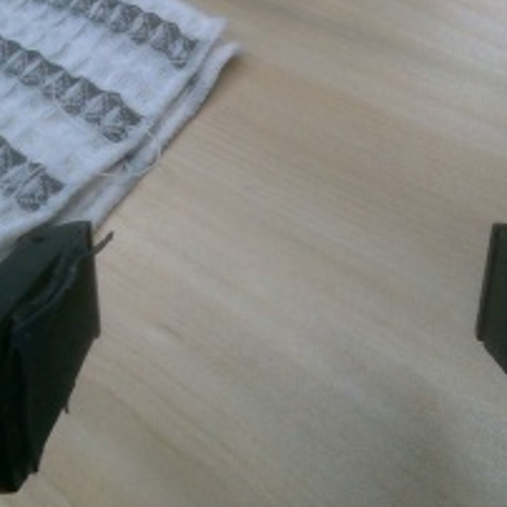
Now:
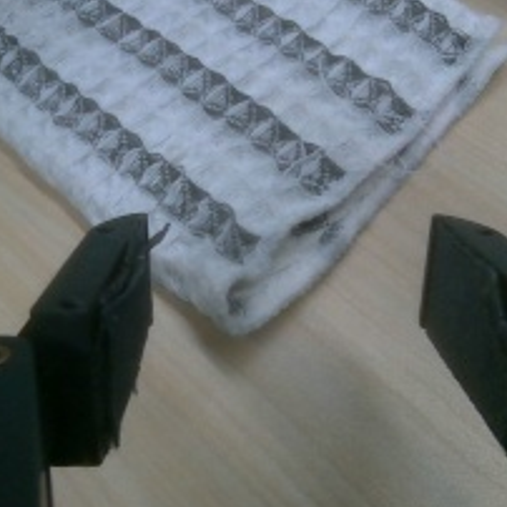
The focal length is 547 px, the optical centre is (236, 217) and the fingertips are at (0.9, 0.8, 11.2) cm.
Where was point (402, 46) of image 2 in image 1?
[136, 58]
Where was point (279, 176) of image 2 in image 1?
[3, 200]
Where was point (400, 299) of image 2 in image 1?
[136, 309]
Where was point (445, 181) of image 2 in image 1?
[174, 179]
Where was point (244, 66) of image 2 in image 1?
out of view
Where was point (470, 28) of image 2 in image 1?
[201, 32]
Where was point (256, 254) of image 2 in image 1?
out of view
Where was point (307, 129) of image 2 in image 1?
[36, 150]
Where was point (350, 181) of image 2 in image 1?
[65, 194]
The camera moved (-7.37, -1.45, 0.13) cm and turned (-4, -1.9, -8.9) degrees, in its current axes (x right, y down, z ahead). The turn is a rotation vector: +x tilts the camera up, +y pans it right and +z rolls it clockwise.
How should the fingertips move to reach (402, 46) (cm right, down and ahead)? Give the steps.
Match in image 1: (136, 58)
Lens distortion: small
With the camera's turn undone = (136, 58) rotated by (4, 1.9, 8.9) degrees = (182, 4)
Shift in x = 182 - 402 = -220 px
Pixels from centre = 182 - 236 = -54 px
Depth = (focal length * move right - pixels from centre * move ahead) / shift = (547 * (-7.37) - (-54) * 0.13) / (-220) = (-4031.39 - (-7.02)) / (-220) = -4024.37 / (-220) = 18.3 cm
Right of the camera = (x - centre x) * depth / focal length = (402 - 236) * 18.3 / 547 = 5.6 cm
Down from the camera = (y - centre y) * depth / focal length = (46 - 217) * 18.3 / 547 = -5.7 cm
From the fingertips = (right, down, depth) - fingertips = (5.6, -5.7, 18.3) - (0.9, 0.8, 11.2) = (4.7, -6.5, 7.1) cm
Between the fingers? no
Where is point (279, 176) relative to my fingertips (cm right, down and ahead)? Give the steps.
Match in image 1: (3, 200)
Lens distortion: small
With the camera's turn undone = (3, 200) rotated by (4, 1.9, 8.9) degrees = (31, 128)
Shift in x = 31 - 279 = -248 px
Pixels from centre = 31 - 236 = -205 px
Depth = (focal length * move right - pixels from centre * move ahead) / shift = (547 * (-7.37) - (-205) * 0.13) / (-248) = (-4031.39 - (-26.65)) / (-248) = -4004.74 / (-248) = 16.1 cm
Right of the camera = (x - centre x) * depth / focal length = (279 - 236) * 16.1 / 547 = 1.3 cm
Down from the camera = (y - centre y) * depth / focal length = (176 - 217) * 16.1 / 547 = -1.2 cm
From the fingertips = (right, down, depth) - fingertips = (1.3, -1.2, 16.1) - (0.9, 0.8, 11.2) = (0.4, -2.0, 4.9) cm
Between the fingers? no
